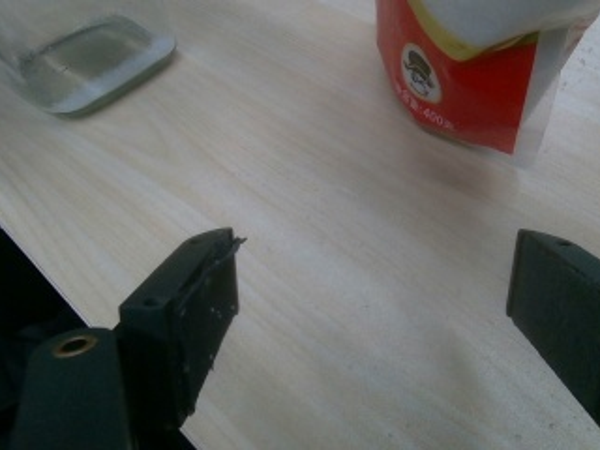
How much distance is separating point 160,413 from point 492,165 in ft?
0.48

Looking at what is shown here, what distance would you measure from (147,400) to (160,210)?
10.6 cm

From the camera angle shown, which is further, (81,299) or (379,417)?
(81,299)

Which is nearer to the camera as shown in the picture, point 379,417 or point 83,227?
point 379,417

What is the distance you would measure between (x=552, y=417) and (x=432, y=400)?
0.03m

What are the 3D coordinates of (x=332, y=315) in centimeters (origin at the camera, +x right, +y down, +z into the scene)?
(1.1, 3.0, 13.4)

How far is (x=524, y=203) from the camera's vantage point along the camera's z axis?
0.485 ft

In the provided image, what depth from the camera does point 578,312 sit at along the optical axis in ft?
0.23

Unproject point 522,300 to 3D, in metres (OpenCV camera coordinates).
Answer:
(0.050, 0.017, 0.088)

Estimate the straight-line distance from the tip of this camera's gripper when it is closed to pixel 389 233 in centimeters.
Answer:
3.9

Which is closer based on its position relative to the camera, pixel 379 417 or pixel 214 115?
pixel 379 417

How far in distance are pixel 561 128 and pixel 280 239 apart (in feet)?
0.42

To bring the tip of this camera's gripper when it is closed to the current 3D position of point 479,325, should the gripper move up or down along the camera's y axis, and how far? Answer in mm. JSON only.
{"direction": "down", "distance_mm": 26}

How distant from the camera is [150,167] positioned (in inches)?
6.94

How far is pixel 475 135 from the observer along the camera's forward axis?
15.1 centimetres

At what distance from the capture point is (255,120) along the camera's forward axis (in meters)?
0.18

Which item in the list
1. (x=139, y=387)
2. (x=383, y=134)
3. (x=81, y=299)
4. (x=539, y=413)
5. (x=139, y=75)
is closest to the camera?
(x=139, y=387)

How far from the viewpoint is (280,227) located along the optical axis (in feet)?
0.51

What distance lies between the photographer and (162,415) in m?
0.07

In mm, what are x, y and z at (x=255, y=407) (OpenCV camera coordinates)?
(-13, 54, 122)

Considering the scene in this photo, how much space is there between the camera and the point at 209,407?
124 mm

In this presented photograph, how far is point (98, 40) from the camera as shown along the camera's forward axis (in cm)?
22.7

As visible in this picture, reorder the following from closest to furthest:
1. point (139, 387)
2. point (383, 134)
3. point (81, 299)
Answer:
1. point (139, 387)
2. point (81, 299)
3. point (383, 134)

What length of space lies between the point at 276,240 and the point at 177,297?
0.275 ft

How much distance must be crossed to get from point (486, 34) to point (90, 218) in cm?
15.3

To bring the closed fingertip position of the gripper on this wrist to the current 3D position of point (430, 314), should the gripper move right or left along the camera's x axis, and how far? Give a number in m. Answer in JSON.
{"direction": "right", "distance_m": 0.024}

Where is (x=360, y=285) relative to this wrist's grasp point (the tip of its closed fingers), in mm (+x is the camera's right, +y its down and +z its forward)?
(2, 14, 27)
